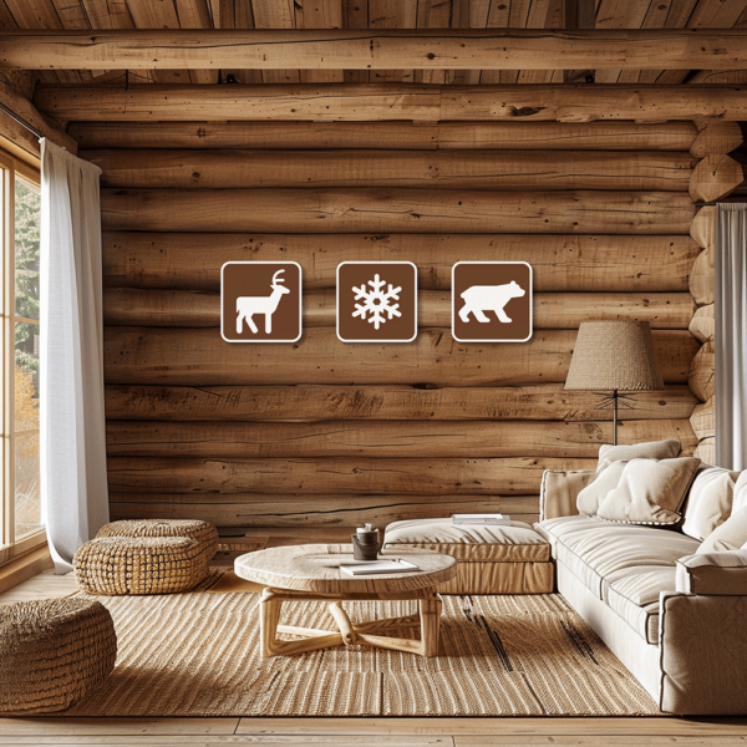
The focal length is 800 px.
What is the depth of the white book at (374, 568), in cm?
330.1
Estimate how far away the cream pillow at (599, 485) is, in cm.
452.0
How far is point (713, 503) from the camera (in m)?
3.859
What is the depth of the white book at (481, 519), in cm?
461.3
